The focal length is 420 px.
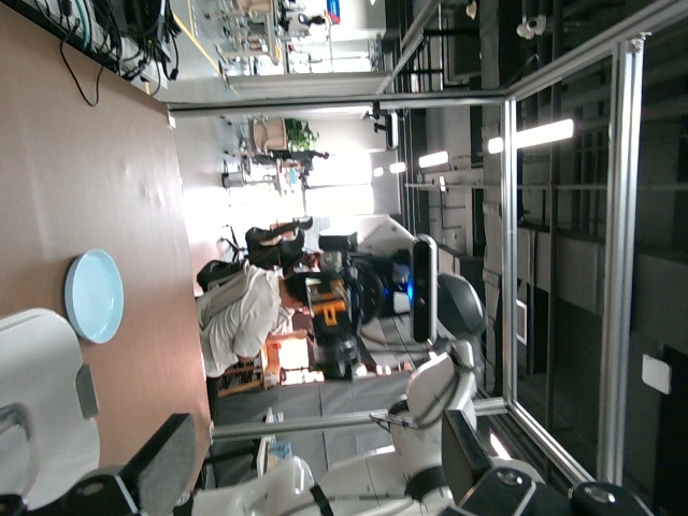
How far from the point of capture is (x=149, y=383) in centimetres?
107.1

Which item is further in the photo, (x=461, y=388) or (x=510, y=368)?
(x=510, y=368)

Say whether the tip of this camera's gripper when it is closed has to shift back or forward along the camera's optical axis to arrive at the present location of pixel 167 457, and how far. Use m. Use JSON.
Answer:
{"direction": "back", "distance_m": 0.038}

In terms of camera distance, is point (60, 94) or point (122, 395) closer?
point (60, 94)

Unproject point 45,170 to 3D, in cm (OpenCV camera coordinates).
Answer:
(-52.6, -16.1, 71.9)

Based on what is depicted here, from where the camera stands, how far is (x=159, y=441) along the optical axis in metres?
0.128

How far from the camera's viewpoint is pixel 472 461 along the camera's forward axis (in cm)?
11.5

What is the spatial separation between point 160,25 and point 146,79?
15.8 cm

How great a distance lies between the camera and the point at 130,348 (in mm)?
983

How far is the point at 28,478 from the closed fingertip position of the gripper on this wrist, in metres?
0.409

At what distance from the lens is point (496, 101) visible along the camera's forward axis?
1425 millimetres

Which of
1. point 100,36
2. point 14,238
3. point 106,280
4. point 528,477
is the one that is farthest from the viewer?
point 100,36

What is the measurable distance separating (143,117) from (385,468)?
3.683ft

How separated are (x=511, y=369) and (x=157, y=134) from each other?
1568 mm

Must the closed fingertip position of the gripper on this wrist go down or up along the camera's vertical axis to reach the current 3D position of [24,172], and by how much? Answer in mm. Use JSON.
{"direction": "up", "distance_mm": 207}

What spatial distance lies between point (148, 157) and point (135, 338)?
0.529 meters

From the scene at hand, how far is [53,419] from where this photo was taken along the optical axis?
444mm

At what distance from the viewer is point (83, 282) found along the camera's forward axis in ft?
2.574

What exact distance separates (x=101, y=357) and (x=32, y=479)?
0.484 metres

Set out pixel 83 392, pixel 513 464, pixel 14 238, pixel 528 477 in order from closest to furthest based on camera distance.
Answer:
pixel 528 477 → pixel 513 464 → pixel 83 392 → pixel 14 238

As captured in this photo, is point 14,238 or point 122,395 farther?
point 122,395

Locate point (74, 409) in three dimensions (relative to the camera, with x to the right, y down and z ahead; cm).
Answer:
(-31.9, 17.1, 48.3)

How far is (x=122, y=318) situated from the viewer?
952 millimetres

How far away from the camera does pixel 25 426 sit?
40.2 cm

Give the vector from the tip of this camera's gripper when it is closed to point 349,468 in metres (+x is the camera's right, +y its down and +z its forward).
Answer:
(0.016, 0.394, 0.757)

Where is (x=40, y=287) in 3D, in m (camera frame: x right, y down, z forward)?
(-0.504, 0.041, 0.678)

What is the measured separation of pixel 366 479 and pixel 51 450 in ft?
2.067
